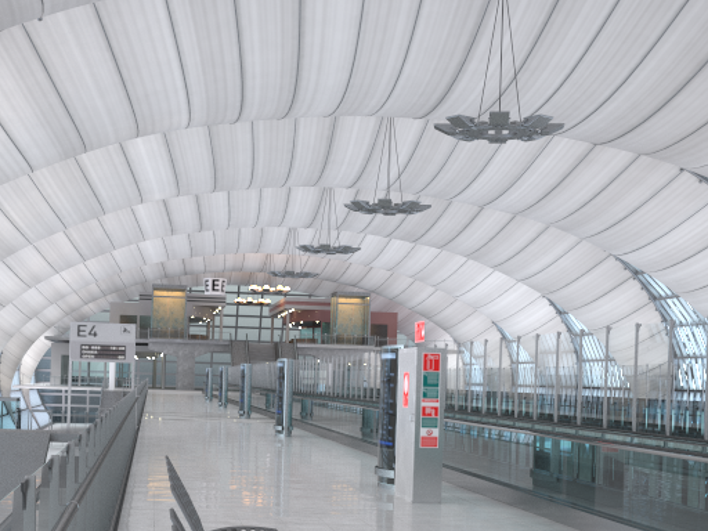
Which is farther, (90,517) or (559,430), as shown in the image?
(559,430)

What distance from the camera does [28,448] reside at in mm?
26394

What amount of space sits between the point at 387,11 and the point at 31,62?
11695 millimetres

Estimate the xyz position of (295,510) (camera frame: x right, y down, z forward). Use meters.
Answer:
(-0.62, 2.60, 12.81)

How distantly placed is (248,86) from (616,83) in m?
13.1

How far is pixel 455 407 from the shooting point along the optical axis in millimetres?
23544

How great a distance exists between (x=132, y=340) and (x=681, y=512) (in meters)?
20.7

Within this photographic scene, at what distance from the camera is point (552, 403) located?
18.1m

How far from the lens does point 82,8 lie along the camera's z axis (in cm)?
3841

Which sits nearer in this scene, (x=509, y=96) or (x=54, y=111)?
(x=54, y=111)

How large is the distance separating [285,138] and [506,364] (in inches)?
1607

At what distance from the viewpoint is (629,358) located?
15.3 meters

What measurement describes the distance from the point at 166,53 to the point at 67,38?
344cm

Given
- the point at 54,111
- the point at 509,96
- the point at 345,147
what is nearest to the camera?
the point at 54,111

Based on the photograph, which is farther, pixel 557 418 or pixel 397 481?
pixel 557 418

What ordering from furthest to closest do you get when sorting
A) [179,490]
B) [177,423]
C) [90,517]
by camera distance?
[177,423] > [90,517] > [179,490]

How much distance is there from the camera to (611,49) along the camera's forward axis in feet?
142

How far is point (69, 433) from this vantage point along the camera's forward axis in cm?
2744

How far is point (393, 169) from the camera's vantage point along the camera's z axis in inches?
2504

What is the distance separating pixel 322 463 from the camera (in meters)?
20.2

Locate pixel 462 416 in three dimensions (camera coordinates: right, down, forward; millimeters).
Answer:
(1948, 2724, 22044)

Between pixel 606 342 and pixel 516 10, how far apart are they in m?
27.2

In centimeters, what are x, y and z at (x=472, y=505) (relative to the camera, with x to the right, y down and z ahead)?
(137, 278, 1413)
